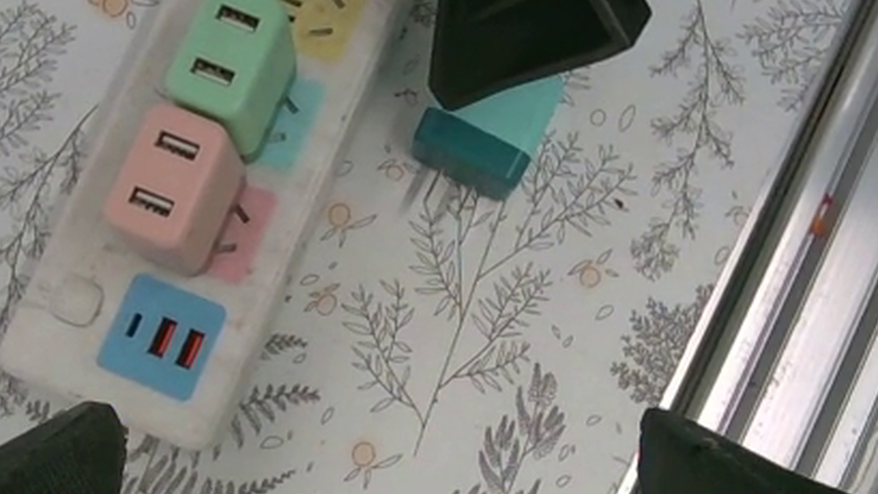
Gust hitting the white power strip on its outward-facing side: would it move right or left in the photo? right
Would the horizontal pixel coordinate of the centre be larger than that of the white power strip? yes
Would pulling the green plug near [228, 61] toward the teal plug near [488, 142] mean dragging it to the left in the image? no
If the teal plug near [488, 142] slid into the pink plug near [170, 185], which way would the pink plug near [170, 185] get knocked from the camera's view, right or left? left
If a printer prints this photo starting from its bottom edge, which of the white power strip or the teal plug near [488, 142] gets printed first? the white power strip
If the photo is rotated 90 degrees clockwise, which ends up farther right: the teal plug near [488, 142] or the green plug near [228, 61]? the green plug
